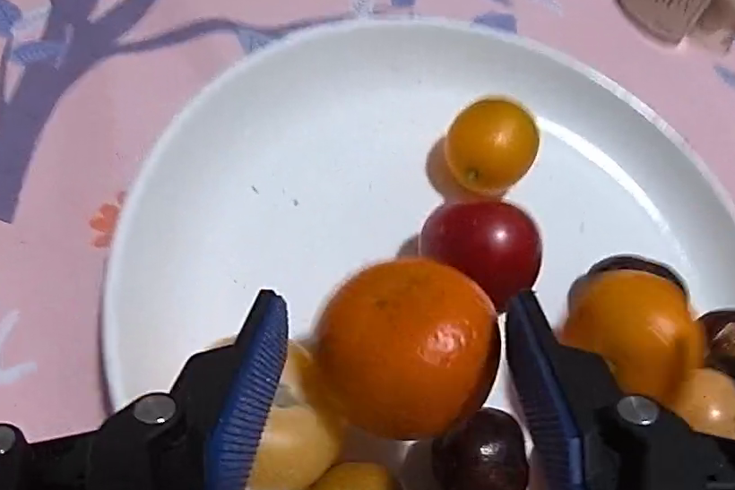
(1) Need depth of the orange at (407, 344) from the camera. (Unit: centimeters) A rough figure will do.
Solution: About 11 cm.
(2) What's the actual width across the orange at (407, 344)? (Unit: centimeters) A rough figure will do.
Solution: About 4 cm.
